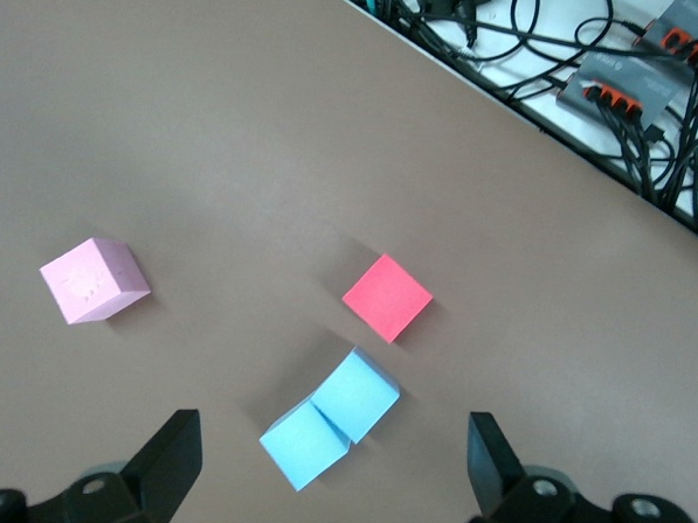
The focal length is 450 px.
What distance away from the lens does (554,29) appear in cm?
49.1

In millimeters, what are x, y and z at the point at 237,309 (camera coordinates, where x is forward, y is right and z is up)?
(490, -119, -52)

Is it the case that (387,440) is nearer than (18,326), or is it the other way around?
(387,440)

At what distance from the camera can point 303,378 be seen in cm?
48.1

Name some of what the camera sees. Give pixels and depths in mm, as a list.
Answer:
- red block (387, 298): 420 mm

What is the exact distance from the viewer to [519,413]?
46.3cm

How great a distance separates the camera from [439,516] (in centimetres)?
46.3

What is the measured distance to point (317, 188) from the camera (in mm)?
491

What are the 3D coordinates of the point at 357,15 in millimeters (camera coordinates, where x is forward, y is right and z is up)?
(501, 9, 272)

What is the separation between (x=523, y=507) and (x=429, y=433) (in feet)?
1.299

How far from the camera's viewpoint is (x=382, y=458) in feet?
1.543

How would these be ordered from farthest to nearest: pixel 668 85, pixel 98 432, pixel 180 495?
pixel 98 432, pixel 668 85, pixel 180 495

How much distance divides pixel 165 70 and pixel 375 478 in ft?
1.640

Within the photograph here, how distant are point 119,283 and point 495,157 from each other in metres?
0.404

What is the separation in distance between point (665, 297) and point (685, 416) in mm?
124

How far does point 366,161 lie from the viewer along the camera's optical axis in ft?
1.606

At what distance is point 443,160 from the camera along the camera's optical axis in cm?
48.4
